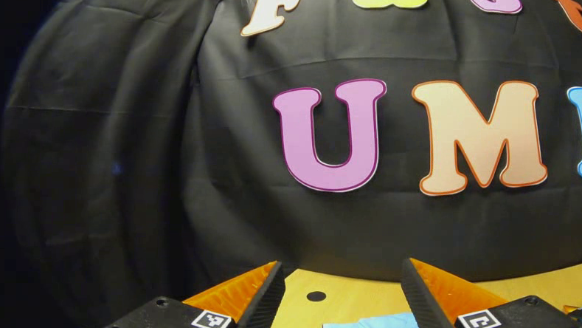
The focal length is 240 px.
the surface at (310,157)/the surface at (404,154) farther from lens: the surface at (310,157)
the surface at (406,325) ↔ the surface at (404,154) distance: 44.7 centimetres
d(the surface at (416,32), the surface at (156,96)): 85.1 centimetres
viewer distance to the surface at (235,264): 76.2 centimetres
